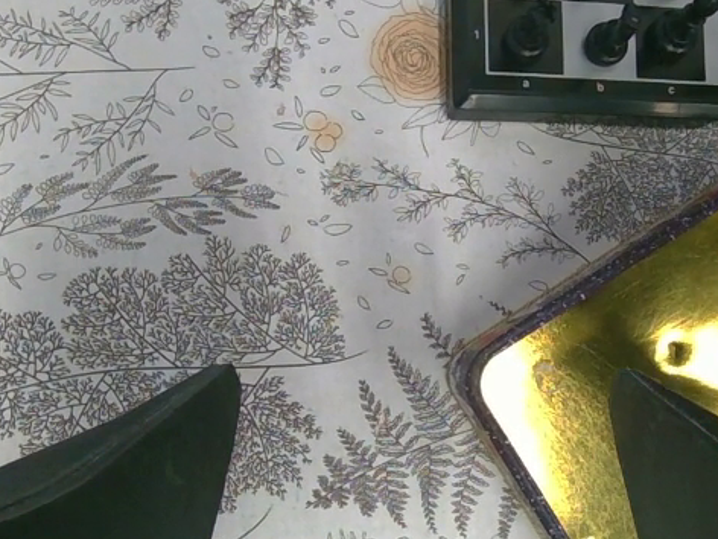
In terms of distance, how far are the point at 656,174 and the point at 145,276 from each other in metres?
0.220

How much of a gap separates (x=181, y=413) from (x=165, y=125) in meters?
0.182

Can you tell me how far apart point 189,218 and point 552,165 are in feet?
0.500

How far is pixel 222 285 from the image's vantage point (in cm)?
26.8

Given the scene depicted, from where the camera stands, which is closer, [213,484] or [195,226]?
[213,484]

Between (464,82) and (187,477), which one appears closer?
(187,477)

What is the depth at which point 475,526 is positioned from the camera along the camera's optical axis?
0.857 feet

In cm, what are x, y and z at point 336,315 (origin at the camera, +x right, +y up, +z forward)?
(-0.8, -1.9, 26.8)

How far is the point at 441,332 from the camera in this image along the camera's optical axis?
269 millimetres

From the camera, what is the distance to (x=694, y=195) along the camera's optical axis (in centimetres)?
27.8

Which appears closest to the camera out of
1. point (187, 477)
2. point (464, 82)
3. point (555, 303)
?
point (187, 477)

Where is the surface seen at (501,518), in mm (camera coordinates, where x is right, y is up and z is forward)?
(59, -103, 262)

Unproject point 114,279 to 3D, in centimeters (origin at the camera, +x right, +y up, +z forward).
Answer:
(-9.4, -0.4, 26.7)

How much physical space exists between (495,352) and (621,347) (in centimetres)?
7.9

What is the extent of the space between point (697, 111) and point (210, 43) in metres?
0.205

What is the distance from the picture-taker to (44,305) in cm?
26.5

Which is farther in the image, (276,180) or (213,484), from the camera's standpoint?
(276,180)

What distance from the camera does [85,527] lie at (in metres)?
0.086

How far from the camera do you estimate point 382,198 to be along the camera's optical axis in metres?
0.273

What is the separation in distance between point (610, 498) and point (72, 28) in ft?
0.951

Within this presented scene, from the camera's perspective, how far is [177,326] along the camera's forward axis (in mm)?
266

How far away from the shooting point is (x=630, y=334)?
26.7 centimetres

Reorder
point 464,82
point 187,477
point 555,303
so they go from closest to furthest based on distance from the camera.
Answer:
point 187,477 < point 555,303 < point 464,82
